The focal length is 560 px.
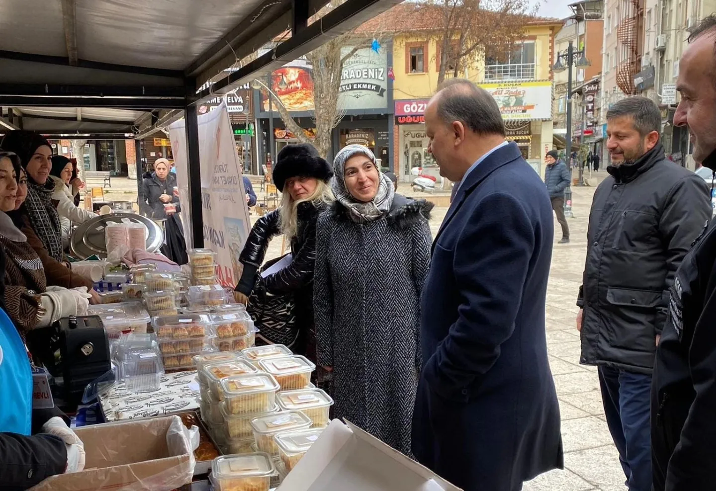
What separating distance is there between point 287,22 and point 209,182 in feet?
6.76

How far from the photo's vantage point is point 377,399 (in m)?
2.82

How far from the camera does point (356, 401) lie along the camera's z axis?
9.43ft

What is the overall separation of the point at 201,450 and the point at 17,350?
0.68 meters

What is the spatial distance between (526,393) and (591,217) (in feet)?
5.30

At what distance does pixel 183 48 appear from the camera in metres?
3.70

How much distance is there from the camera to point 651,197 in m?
2.74

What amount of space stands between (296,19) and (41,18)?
1.45 m

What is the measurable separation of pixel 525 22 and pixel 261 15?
19.7 m

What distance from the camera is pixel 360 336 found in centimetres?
281

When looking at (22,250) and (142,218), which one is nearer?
(22,250)

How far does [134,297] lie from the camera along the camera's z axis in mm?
3637

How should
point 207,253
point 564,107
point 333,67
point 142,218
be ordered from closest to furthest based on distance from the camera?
point 207,253 < point 142,218 < point 333,67 < point 564,107

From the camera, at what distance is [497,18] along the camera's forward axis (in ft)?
62.2

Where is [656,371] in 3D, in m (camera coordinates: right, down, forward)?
(0.72, 0.30, 1.34)

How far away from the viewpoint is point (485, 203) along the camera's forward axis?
5.79ft

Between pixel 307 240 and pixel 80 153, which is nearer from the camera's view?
pixel 307 240

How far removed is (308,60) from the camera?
18.1 metres

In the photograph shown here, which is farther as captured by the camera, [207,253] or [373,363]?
[207,253]

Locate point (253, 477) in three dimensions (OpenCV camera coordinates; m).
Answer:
(-0.30, 0.66, 1.58)

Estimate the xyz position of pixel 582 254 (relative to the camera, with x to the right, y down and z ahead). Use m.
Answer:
(4.45, 0.17, 11.02)

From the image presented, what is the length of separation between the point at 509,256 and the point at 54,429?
139 cm

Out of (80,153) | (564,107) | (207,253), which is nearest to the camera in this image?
(207,253)
